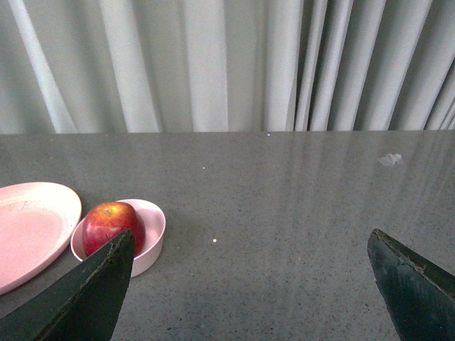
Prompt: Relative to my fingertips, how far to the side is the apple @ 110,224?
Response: 6 in left

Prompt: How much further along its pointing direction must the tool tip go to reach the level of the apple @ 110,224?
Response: 7 in

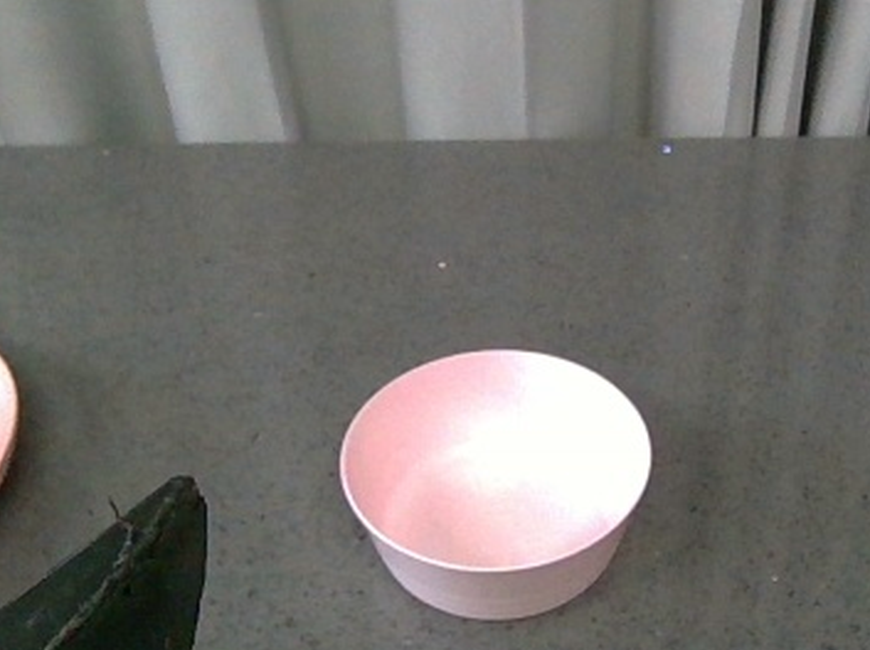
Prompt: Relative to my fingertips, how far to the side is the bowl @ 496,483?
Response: 1 in left

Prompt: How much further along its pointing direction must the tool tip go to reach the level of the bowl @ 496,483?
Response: 10 in

